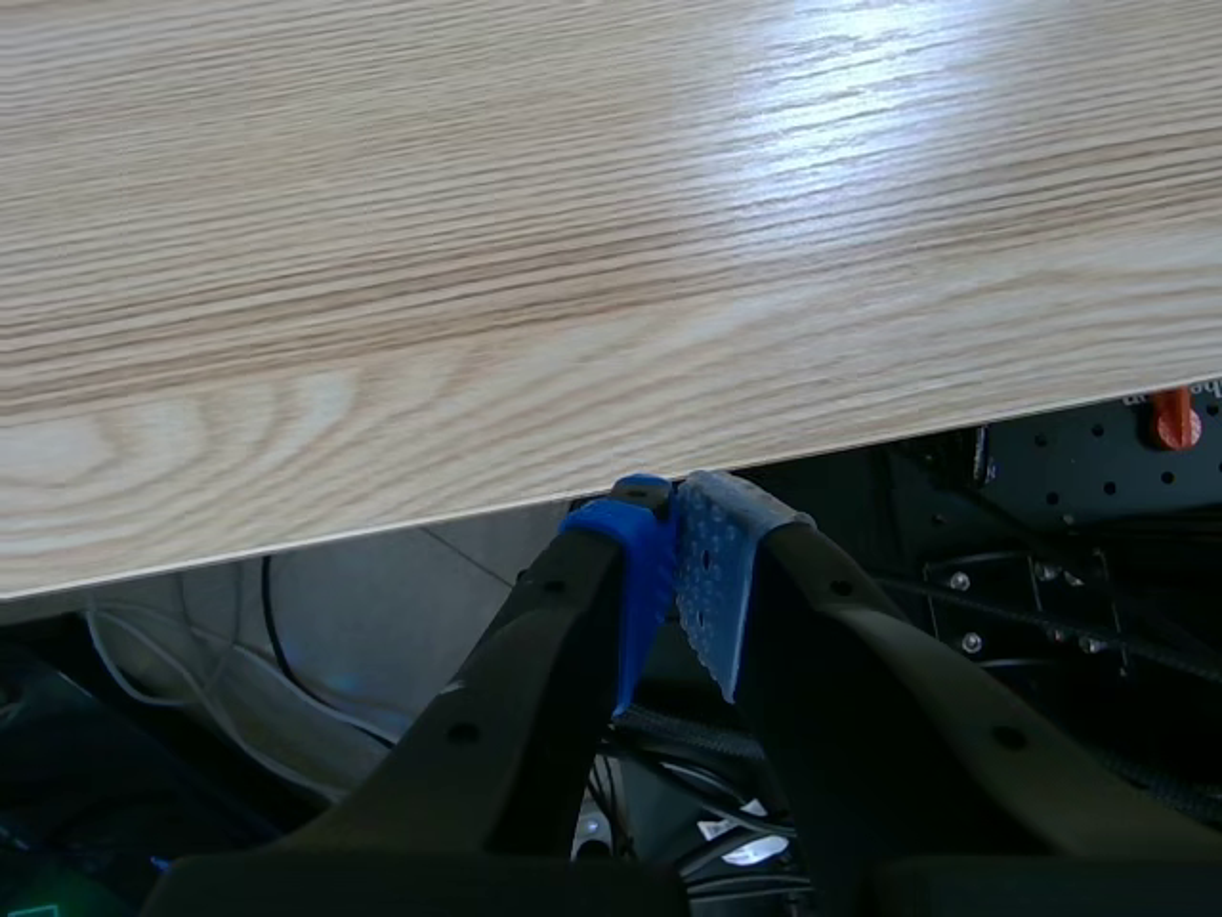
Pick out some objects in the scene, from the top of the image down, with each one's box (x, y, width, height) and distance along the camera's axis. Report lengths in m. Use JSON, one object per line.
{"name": "black perforated metal panel", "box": [890, 380, 332, 176], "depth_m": 0.384}
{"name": "orange knob", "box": [1151, 388, 52, 63], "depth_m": 0.378}

